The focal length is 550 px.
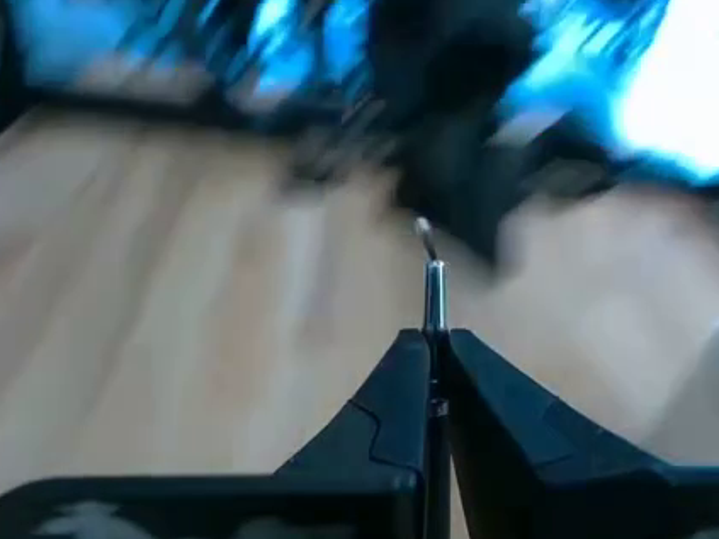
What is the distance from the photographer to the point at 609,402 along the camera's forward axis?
345 mm

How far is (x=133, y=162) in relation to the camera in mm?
504

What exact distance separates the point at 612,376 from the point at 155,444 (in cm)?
28.6

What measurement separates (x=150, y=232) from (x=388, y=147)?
227 mm

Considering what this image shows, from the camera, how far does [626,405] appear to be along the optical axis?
346 millimetres

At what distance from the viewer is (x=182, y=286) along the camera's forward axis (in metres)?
0.38

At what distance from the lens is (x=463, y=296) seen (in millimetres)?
411

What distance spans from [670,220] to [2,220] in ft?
1.95

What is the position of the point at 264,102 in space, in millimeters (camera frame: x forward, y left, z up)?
(572, 97, 172)

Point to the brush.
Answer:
(432,286)

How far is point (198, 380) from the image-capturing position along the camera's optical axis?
32.4 cm

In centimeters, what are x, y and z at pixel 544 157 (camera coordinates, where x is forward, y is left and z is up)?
(29.0, -10.0, 6.0)

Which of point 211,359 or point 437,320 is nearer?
point 437,320

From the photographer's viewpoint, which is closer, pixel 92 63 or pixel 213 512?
pixel 213 512

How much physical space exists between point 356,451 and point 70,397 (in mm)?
293

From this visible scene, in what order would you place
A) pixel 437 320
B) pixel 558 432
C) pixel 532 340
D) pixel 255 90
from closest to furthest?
pixel 558 432 < pixel 437 320 < pixel 532 340 < pixel 255 90

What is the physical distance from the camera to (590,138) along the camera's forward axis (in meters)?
0.29

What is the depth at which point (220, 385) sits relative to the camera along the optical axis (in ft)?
1.06
